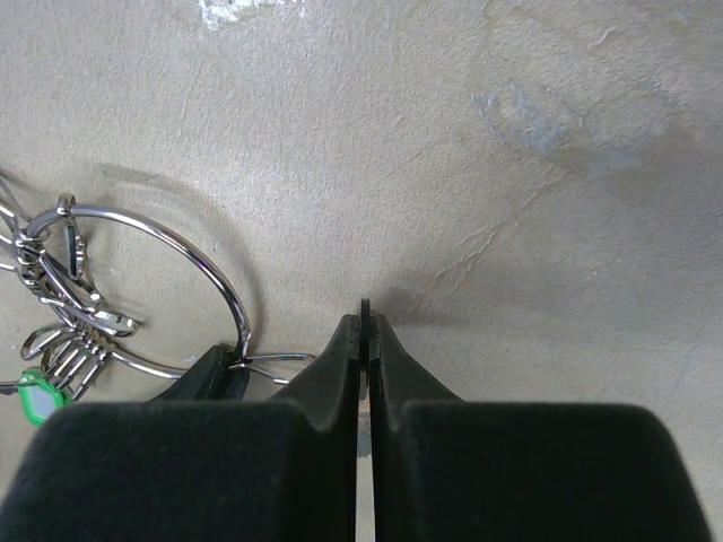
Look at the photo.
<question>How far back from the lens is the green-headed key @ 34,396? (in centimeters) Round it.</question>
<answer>21 cm</answer>
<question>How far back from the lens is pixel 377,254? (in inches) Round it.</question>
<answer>6 in</answer>
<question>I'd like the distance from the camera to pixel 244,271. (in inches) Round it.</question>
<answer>6 in</answer>
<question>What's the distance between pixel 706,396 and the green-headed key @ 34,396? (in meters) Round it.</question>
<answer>0.28 m</answer>
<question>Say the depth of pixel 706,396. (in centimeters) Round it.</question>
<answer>15 cm</answer>
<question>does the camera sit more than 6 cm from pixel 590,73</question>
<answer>yes</answer>
